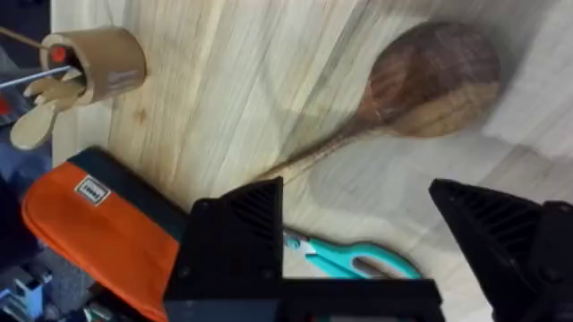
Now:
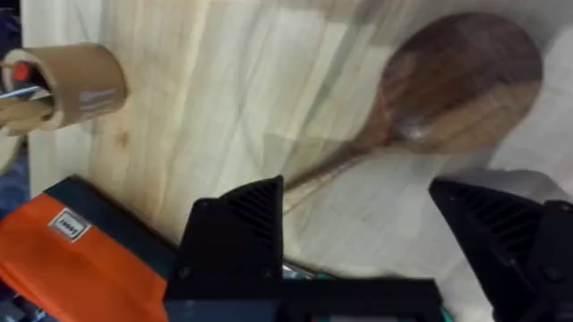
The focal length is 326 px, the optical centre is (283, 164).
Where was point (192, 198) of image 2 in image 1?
[202, 170]
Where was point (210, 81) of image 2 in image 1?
[223, 67]
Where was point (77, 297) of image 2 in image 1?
[102, 251]
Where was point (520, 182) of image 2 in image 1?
[481, 164]
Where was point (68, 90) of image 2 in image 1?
[98, 71]
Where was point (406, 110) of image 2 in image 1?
[391, 100]
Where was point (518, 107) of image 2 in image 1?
[481, 102]
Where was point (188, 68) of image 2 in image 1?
[203, 54]
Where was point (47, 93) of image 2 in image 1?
[79, 73]
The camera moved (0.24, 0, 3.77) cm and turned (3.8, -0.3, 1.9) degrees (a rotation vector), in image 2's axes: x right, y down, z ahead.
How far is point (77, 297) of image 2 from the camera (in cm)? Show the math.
Same point in image 1: (102, 251)
Lens distortion: small
Corrected for the turn = (102, 251) rotated by (-3.8, 0.3, -1.9) degrees = (104, 280)
Disparity in x = 104 - 77 = 27 px
Pixels from centre = 104 - 283 = -179 px
Depth = (focal length * move right - pixels from centre * move ahead) / disparity = (326 * 0.24 - (-179) * 3.77) / 27 = (78.24 - (-674.83)) / 27 = 753.07 / 27 = 27.9 cm
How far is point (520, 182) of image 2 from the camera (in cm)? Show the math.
Same point in image 1: (481, 164)
Lens distortion: small
Corrected for the turn = (481, 164) rotated by (-3.8, 0.3, -1.9) degrees = (484, 179)
Disparity in x = 484 - 520 = -36 px
Pixels from centre = 484 - 283 = 201 px
Depth = (focal length * move right - pixels from centre * move ahead) / disparity = (326 * 0.24 - 201 * 3.77) / (-36) = (78.24 - 757.77) / (-36) = -679.53 / (-36) = 18.9 cm
